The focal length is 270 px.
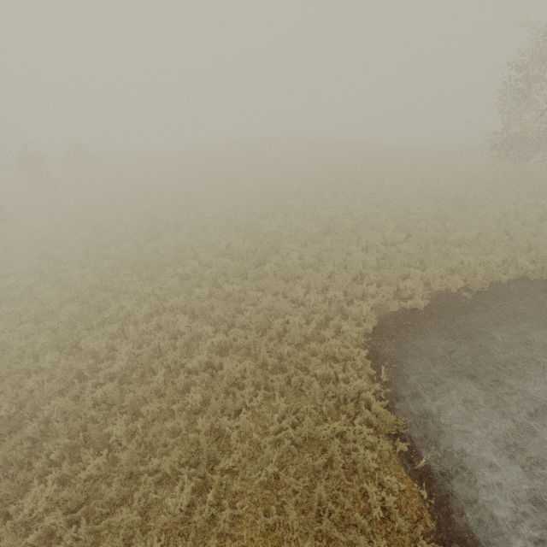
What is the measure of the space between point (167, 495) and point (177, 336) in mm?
4250

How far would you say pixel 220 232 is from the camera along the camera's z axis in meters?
14.5

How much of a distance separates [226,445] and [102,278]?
8468 millimetres

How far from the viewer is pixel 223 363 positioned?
701cm

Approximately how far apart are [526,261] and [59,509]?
47.6 feet

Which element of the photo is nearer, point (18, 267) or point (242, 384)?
point (242, 384)

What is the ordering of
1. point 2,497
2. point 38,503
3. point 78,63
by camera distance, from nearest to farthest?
point 38,503 < point 2,497 < point 78,63

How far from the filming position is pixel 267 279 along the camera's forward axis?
9609 millimetres

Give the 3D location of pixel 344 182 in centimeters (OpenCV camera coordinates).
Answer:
(477, -616, 1850)

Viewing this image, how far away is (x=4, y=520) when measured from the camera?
5145 millimetres

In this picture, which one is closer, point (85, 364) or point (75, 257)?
point (85, 364)

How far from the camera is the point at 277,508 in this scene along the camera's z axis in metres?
5.00

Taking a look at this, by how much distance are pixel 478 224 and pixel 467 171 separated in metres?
9.66

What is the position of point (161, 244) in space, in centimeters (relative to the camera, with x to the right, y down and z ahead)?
(-560, -143, 1362)

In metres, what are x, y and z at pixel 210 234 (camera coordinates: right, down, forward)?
(-3.34, -2.07, 14.52)

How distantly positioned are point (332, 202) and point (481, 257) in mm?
8192

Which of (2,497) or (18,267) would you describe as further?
(18,267)

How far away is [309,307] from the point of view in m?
9.25

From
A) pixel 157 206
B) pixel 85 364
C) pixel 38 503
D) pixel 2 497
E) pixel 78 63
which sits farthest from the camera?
pixel 78 63

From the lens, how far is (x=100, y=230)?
14.8 meters

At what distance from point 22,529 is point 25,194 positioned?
2679 centimetres

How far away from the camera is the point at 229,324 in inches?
346
